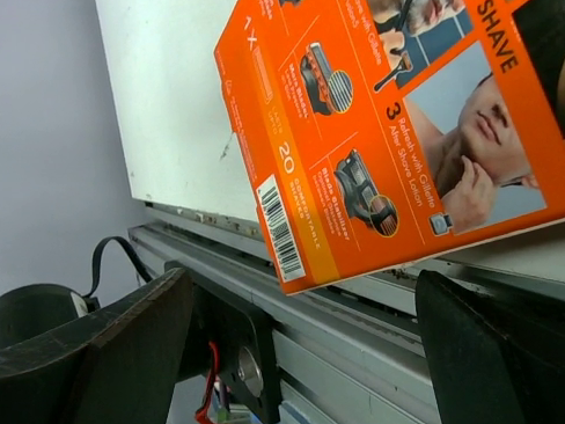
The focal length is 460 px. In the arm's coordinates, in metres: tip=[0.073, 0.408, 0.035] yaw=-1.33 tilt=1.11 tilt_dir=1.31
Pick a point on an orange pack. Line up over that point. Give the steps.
Orange pack: at (435, 97)
Going straight down, the gripper lands at: (309, 271)
Offset right in the image ≈ 0.042 m
Offset up in the image ≈ 0.063 m
Image right, in the arm's axes = (cos(yaw), sin(yaw)) = (cos(-1.33), sin(-1.33)) = (0.238, -0.971)
Image up, in the arm's axes = (-sin(yaw), cos(yaw)) = (0.971, 0.238)
Move = offset right · image right + offset up · image up = 0.042 · (0.238, -0.971) + 0.063 · (0.971, 0.238) = (0.071, -0.026) m
Goal = tip + move = (0.073, 0.408) + (0.071, -0.026) = (0.144, 0.382) m
Length of the move = √(0.071² + (-0.026)²) = 0.076 m
Lined up to begin with (within 0.02 m)? 0.076 ≥ 0.02, so no
